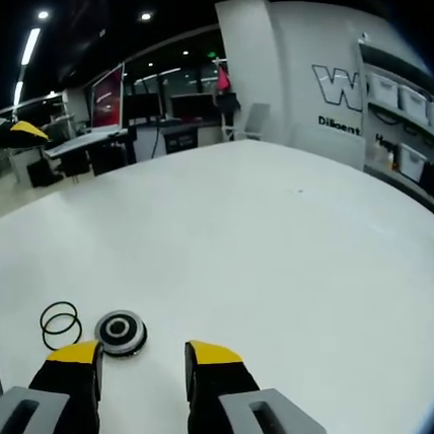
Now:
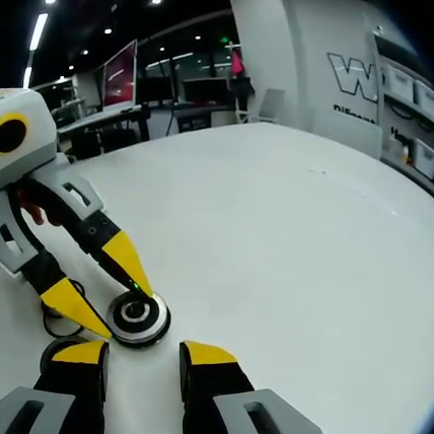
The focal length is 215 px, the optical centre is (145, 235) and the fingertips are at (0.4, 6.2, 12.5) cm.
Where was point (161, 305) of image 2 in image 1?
[139, 323]
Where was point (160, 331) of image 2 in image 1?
[138, 344]
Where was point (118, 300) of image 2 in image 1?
[104, 318]
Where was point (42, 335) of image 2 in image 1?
[40, 347]
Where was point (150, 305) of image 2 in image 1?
[129, 323]
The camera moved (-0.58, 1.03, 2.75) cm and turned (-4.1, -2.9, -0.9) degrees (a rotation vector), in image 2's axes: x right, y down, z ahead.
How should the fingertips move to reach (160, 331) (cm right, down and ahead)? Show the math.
Match in image 1: (138, 344)
Lens distortion: too large to triangulate
Estimated depth ≈ 12.4 cm
Right of the camera ≈ 0.9 cm
Down from the camera ≈ 6.0 cm
From the fingertips = (right, down, depth) − fingertips = (0.9, 6.0, 12.4) − (0.4, 6.2, 12.5) = (0.5, -0.2, -0.1) cm
Would closing now pinch that exact spot? yes
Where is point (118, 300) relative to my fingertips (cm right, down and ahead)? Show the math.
Match in image 1: (104, 318)
Lens distortion: small
With the camera's turn undone = (104, 318) rotated by (4.1, 2.9, 0.9) degrees = (115, 300)
Parallax in x = 115 − 118 = -3 px, too small to triangulate
Estimated depth ≈ 14.3 cm
Right of the camera ≈ -1.9 cm
Down from the camera ≈ 4.5 cm
From the fingertips = (right, down, depth) − fingertips = (-1.9, 4.5, 14.3) − (0.4, 6.2, 12.5) = (-2.3, -1.7, 1.8) cm
Would closing now pinch that exact spot? no
